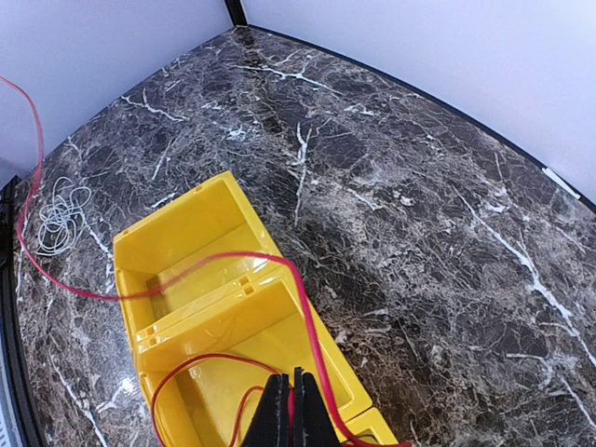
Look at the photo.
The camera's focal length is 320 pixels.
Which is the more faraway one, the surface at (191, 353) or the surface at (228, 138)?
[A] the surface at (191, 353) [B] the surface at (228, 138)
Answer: B
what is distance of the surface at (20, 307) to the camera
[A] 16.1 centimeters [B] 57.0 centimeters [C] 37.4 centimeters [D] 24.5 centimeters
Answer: C
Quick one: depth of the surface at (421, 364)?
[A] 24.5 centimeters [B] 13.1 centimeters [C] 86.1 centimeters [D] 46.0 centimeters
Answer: A
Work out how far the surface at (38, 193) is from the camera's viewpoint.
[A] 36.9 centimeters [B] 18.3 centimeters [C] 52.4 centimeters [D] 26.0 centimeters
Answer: C
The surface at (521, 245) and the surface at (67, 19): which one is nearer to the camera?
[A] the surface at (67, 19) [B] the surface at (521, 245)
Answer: B
